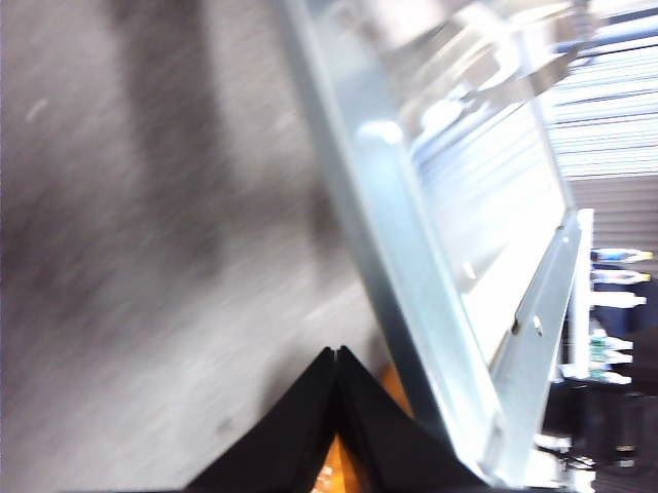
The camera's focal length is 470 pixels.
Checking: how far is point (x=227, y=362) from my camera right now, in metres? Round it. The depth is 0.15 metres.
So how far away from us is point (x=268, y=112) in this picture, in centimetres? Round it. Roughly 17 centimetres from the viewpoint.
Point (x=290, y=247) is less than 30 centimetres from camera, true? Yes
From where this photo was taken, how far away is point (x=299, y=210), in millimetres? About 186 millimetres.
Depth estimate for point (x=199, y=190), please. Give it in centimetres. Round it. The camera is 14 centimetres from point (x=199, y=190).
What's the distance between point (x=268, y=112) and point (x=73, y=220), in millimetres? 82 millimetres or so.
